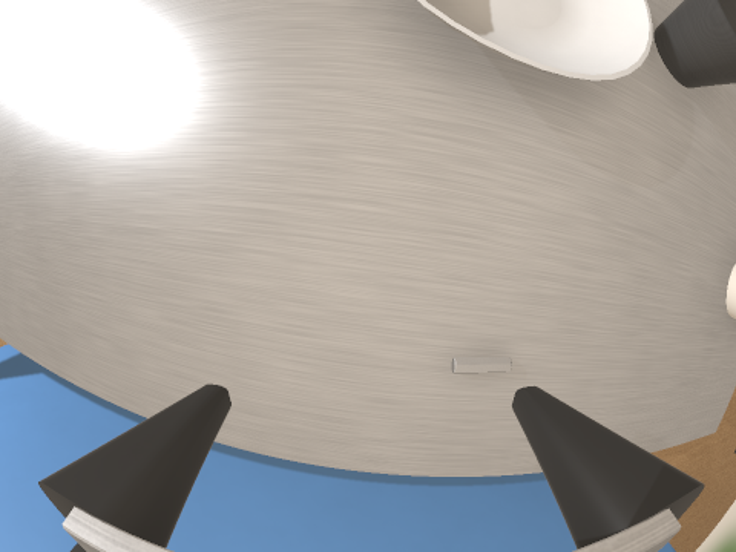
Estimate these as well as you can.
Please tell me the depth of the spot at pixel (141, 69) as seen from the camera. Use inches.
5.8
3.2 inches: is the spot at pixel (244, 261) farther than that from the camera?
yes
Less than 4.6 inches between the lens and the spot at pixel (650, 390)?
no
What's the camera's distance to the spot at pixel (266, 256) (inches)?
6.5
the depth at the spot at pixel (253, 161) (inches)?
6.2
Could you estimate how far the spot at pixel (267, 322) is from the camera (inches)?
6.7
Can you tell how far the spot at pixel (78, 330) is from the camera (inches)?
7.0
